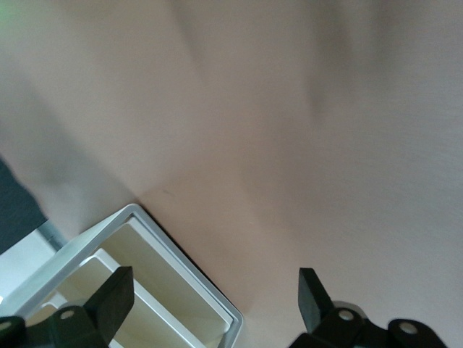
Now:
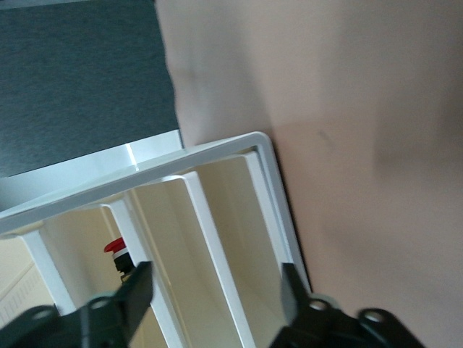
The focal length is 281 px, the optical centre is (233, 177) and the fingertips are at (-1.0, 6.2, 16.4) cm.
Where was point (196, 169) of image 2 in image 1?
[100, 246]
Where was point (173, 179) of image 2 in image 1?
[88, 260]
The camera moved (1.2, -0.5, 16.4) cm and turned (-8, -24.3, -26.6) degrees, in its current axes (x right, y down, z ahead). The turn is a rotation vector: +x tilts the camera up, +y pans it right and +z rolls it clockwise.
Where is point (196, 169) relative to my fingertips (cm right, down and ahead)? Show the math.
In image 1: (100, 246)
Lens distortion: small
With the camera's turn undone = (100, 246) rotated by (8, 24.3, 26.6) degrees = (219, 168)
Disparity in x = 219 - 196 = 23 px
Pixels from centre = 219 - 233 = -14 px
Depth = (focal length * move right - pixels from centre * move ahead) / disparity = (281 * 1.2 - (-14) * 16.4) / 23 = (337.2 - (-229.6)) / 23 = 566.8 / 23 = 24.6 cm
Right of the camera = (x - centre x) * depth / focal length = (196 - 233) * 24.6 / 281 = -3.2 cm
Down from the camera = (y - centre y) * depth / focal length = (169 - 177) * 24.6 / 281 = -0.7 cm
Offset = (right, down, depth) - fingertips = (-3.2, -0.7, 24.6) - (-1.0, 6.2, 16.4) = (-2.2, -6.9, 8.2) cm
Between the fingers? no
